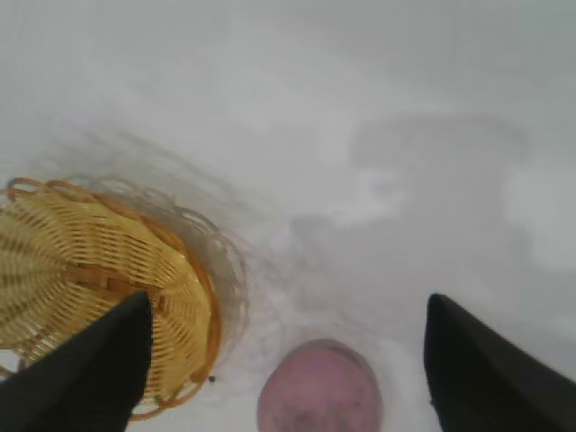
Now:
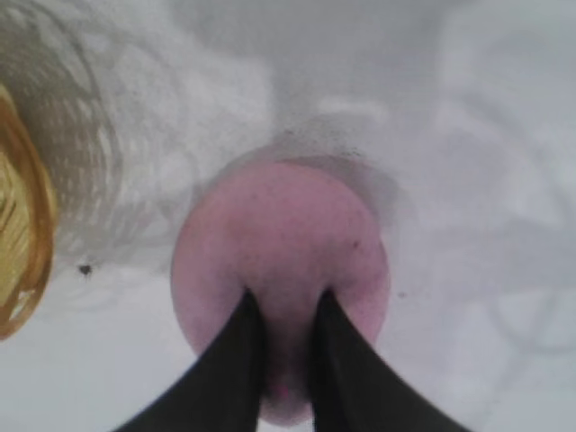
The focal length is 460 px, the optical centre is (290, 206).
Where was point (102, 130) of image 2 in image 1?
[242, 303]
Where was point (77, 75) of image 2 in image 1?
[239, 275]
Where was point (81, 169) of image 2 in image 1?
[227, 321]
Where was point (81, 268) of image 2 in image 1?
[209, 377]
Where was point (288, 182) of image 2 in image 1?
[330, 351]
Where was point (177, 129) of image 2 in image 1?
[280, 310]
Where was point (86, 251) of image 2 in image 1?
[215, 368]
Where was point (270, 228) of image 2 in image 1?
[317, 373]
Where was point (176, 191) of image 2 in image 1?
[272, 343]
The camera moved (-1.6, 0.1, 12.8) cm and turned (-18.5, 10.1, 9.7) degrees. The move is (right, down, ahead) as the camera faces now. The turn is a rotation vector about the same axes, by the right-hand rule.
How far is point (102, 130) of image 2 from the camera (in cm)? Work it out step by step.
In image 1: (242, 303)
Lens distortion: small
With the camera's turn undone = (242, 303) rotated by (18.5, -10.1, -9.7) degrees = (164, 168)
Disparity in x = 164 - 102 = 62 px
Pixels from centre = 164 - 290 = -126 px
Depth = (focal length · move right - pixels from centre · move ahead) / disparity = (460 · (-1.6) - (-126) · 12.8) / 62 = (-736 - (-1612.8)) / 62 = 876.8 / 62 = 14.1 cm
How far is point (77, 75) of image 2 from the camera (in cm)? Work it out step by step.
In image 1: (239, 275)
Lens distortion: small
With the camera's turn undone = (239, 275) rotated by (18.5, -10.1, -9.7) degrees = (154, 140)
Disparity in x = 154 - 77 = 77 px
Pixels from centre = 154 - 290 = -136 px
Depth = (focal length · move right - pixels from centre · move ahead) / disparity = (460 · (-1.6) - (-136) · 12.8) / 77 = (-736 - (-1740.8)) / 77 = 1004.8 / 77 = 13.0 cm
